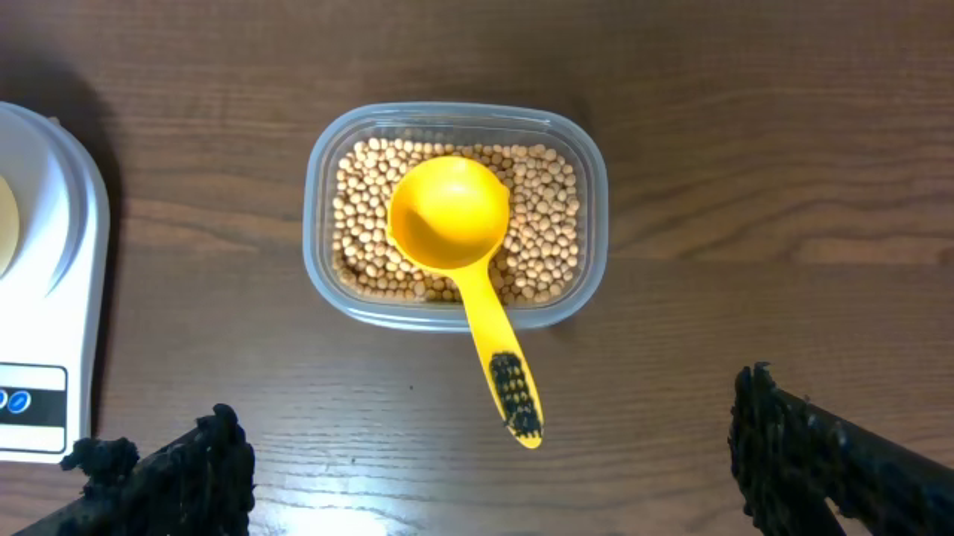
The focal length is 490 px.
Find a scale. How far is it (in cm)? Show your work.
Pixel: (54, 209)
Edges: (54, 119), (54, 462)
Size in pixels = 462 − 119 = 343 px
Real size ≈ 21.5 cm
Depth = focal length × real size / size in pixels = 490 × 21.5 / 343 = 30.7 cm
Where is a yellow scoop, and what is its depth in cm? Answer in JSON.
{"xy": [449, 210], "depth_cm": 26.9}
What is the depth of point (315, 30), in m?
0.335
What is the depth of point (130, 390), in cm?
31.6
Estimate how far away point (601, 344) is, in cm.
33.0
